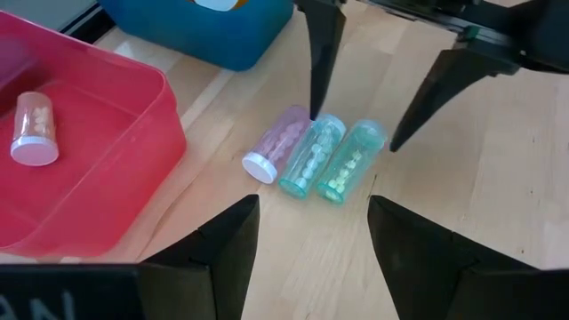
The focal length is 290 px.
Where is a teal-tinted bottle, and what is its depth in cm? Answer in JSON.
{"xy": [354, 156], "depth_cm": 20.9}
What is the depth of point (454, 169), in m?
0.221
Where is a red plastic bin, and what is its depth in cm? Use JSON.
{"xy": [74, 200], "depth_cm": 14.6}
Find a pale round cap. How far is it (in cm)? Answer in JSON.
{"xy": [258, 165], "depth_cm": 20.1}
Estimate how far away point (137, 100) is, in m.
0.233
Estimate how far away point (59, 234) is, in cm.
14.6
